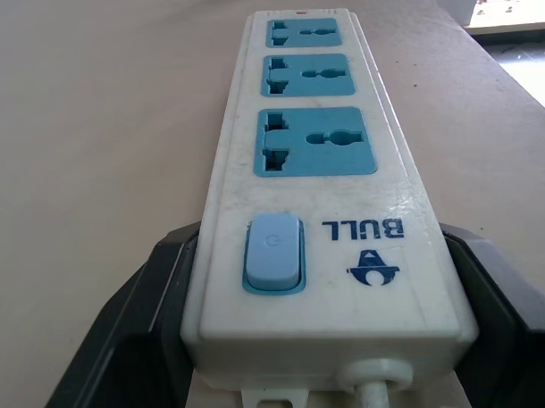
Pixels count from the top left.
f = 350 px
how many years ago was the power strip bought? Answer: i can't tell from the photo when it was bought.
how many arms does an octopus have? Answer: eight
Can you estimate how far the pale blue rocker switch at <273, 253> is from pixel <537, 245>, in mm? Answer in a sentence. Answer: I get 87mm.
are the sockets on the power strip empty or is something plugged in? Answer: they're empty
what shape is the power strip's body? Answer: a long rectangle
